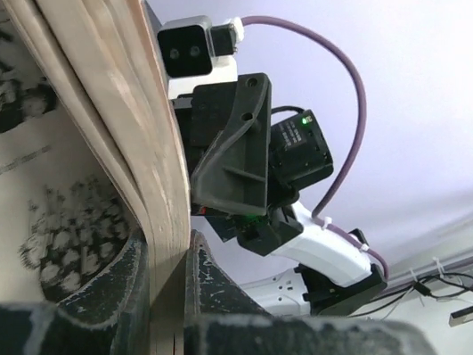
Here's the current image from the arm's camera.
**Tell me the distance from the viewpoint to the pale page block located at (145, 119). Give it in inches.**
The depth is 4.4 inches.

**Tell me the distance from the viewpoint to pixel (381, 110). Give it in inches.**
The depth is 31.7 inches.

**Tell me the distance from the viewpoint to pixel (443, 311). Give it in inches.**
The depth is 40.4 inches.

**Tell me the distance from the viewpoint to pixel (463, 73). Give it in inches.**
The depth is 31.1 inches.

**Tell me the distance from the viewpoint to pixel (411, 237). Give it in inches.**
The depth is 35.6 inches.

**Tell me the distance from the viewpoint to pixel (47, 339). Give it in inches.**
The depth is 1.2 inches.

